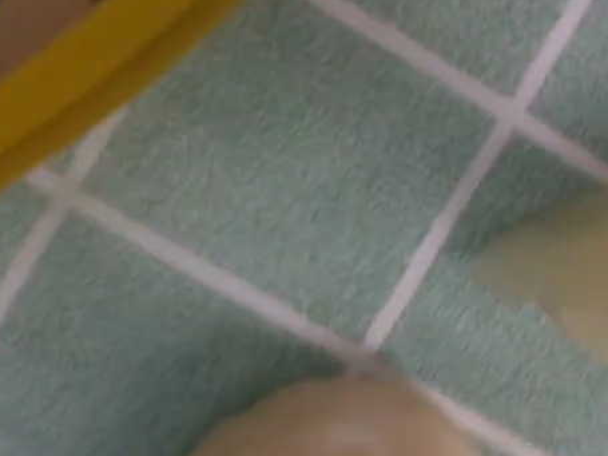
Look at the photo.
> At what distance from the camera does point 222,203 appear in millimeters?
about 174 mm
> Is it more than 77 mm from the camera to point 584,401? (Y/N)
Y
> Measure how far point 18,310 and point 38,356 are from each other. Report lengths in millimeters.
about 7 mm
